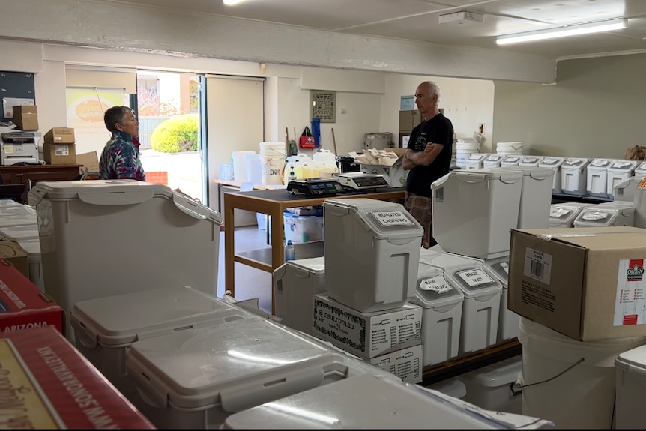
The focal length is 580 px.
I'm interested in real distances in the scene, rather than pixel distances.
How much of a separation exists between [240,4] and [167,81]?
489cm

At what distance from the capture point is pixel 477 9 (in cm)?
406

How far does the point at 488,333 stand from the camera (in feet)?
9.78

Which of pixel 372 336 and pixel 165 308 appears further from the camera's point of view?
pixel 372 336

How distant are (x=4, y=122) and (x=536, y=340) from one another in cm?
630

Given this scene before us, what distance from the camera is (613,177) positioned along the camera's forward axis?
5.71m

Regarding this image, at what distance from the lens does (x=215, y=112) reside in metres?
8.35

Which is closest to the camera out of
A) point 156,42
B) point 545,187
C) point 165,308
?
point 165,308

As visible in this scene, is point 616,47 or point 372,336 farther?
point 616,47

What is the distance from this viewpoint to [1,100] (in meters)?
6.37

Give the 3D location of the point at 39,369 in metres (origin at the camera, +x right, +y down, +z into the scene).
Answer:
(-0.45, 0.25, 0.92)

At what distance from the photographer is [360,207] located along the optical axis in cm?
248

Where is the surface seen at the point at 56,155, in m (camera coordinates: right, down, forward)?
(-3.03, -0.68, 6.56)

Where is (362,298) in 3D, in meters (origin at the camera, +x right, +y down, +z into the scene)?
(0.17, 0.35, 2.44)

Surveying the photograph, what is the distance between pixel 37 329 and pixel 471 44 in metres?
5.53

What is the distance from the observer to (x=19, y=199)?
560 centimetres

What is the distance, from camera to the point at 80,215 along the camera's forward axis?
1743 millimetres

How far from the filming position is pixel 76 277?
1.75 meters

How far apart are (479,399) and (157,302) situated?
7.05ft

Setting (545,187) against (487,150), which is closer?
(545,187)

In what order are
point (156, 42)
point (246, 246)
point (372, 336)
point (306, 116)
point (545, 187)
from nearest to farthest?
point (372, 336) → point (545, 187) → point (156, 42) → point (246, 246) → point (306, 116)

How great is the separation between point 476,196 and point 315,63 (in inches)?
92.9

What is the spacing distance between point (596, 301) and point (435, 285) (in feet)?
3.24
